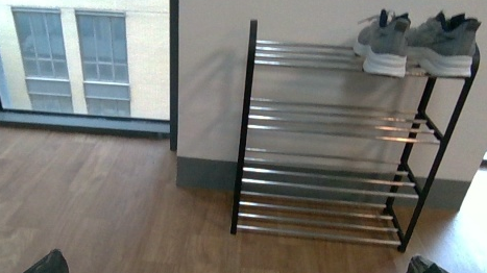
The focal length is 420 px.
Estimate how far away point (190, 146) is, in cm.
123.7
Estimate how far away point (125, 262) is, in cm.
105.7
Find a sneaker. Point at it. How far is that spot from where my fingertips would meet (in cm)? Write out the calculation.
Where the fingertips would meet: at (232, 264), depth ≈ 10.2 cm
Sneaker: at (442, 44), depth ≈ 79.2 cm
Forward = object depth - fingertip depth = 79.2 - 10.2 = 69.0 cm
Right of the fingertips ≈ 46.5 cm
Down from the fingertips ≈ -27.7 cm
Straight-line distance = sqrt(forward^2 + right^2 + down^2) = sqrt(69.0^2 + 46.5^2 + (-27.7)^2) = 87.7 cm
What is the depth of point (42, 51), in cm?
173.0
